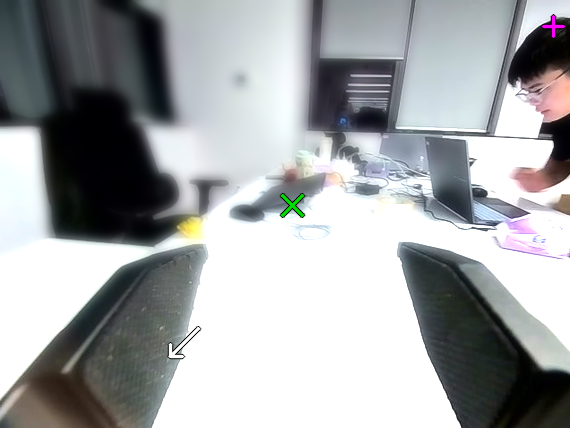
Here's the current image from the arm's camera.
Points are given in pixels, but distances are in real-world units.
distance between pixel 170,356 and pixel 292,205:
81.6 cm
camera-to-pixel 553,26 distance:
71.9 cm
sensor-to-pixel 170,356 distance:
7.1 cm
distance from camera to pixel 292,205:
88.2 cm
